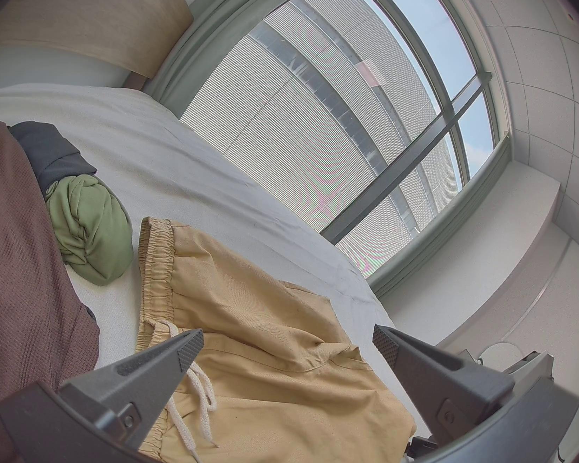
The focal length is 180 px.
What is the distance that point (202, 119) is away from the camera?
2.975 ft

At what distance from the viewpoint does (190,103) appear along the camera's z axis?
83.6 centimetres

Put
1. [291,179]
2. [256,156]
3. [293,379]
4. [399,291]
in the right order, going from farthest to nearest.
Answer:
[399,291] > [291,179] > [256,156] > [293,379]

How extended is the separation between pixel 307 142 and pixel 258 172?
0.38 m

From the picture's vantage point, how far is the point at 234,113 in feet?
3.09

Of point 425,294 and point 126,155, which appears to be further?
point 425,294

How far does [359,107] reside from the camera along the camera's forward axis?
3.551 feet

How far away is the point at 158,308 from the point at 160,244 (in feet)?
0.21

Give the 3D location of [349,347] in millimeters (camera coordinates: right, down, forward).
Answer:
(112, 213, 291)

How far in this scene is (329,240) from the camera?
146.4 cm

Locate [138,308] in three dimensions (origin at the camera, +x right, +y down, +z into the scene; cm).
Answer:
(-15.4, 7.7, 14.2)

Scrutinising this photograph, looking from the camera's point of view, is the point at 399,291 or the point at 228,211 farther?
the point at 399,291

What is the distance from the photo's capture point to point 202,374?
12.3 centimetres

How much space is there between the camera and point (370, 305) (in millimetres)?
895

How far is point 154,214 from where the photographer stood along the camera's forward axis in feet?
0.80

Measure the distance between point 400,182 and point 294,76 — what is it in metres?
1.08

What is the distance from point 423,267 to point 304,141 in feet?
6.00

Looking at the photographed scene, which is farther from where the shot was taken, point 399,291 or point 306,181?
point 399,291

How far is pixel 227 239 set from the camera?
358 mm

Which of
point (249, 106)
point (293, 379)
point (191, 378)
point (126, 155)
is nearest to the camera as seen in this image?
point (191, 378)

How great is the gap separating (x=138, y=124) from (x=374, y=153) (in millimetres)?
1456

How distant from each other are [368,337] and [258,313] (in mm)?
504

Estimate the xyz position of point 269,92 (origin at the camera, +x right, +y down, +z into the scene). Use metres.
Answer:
(-0.112, -0.828, 0.929)
